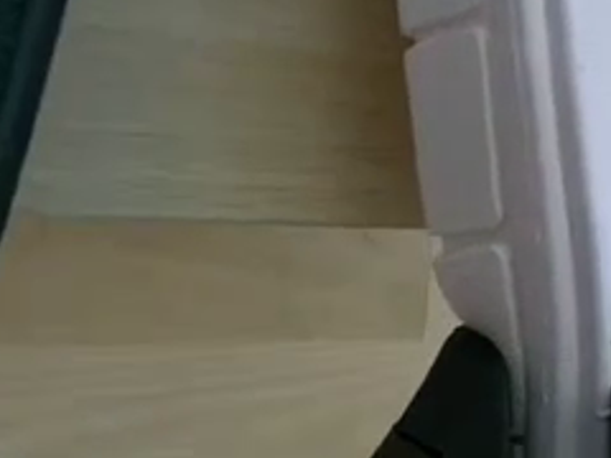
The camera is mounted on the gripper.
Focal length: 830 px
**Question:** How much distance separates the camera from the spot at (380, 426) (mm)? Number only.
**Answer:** 309

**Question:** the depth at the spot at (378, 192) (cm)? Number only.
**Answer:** 12.6

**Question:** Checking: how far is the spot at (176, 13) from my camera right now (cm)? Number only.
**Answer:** 11.1

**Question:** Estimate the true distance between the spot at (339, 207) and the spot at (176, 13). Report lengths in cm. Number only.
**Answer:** 3.4

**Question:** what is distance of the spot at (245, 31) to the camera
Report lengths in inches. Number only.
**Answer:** 4.5

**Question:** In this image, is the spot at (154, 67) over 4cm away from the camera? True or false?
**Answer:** True.

